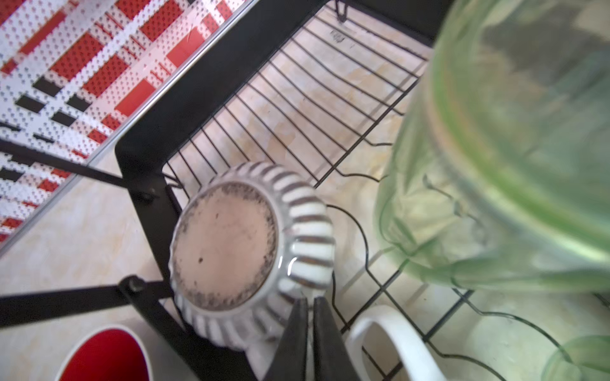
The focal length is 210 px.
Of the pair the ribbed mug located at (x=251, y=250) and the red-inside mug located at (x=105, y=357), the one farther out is the red-inside mug.
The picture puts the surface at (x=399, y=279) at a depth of 156 millimetres.
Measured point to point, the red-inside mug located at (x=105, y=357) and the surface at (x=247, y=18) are 281 millimetres apart.
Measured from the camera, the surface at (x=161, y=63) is 347 millimetres away.
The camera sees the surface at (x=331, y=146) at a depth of 196 millimetres.
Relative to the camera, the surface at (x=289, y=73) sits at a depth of 238 millimetres.
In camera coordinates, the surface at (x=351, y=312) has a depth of 160 millimetres.
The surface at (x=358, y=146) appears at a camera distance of 185 millimetres.
